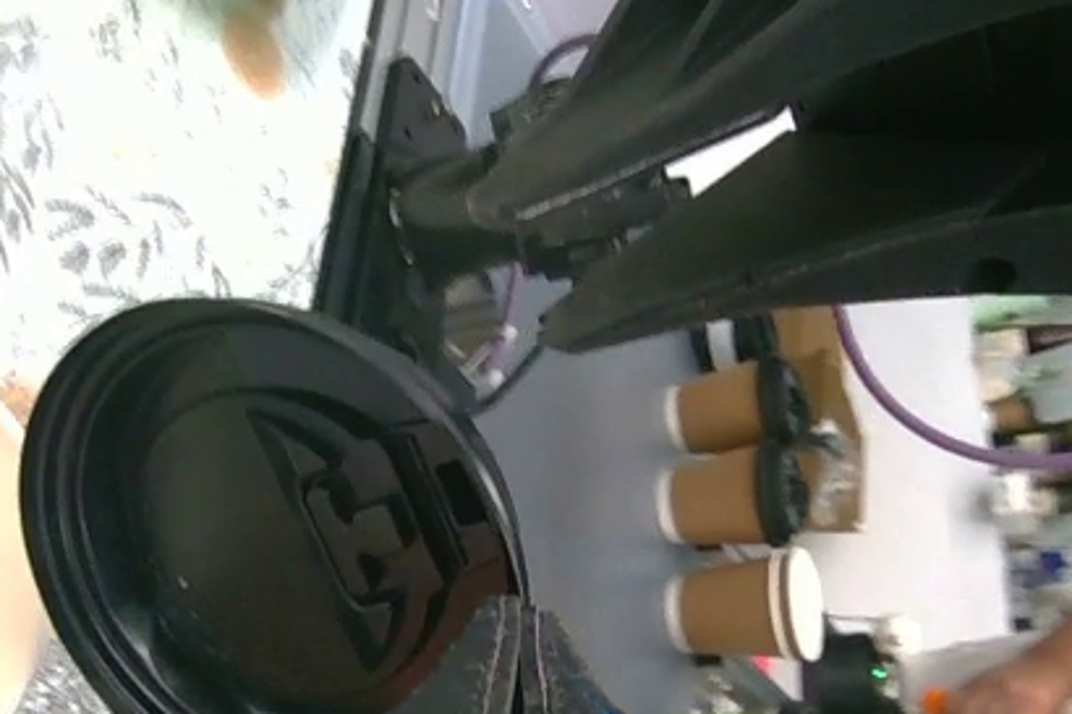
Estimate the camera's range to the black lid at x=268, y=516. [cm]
17.5 centimetres
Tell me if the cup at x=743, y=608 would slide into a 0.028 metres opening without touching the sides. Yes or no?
no
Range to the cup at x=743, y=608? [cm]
78.6 centimetres
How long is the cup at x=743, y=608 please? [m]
0.125 metres
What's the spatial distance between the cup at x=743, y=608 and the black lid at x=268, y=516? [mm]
651 millimetres
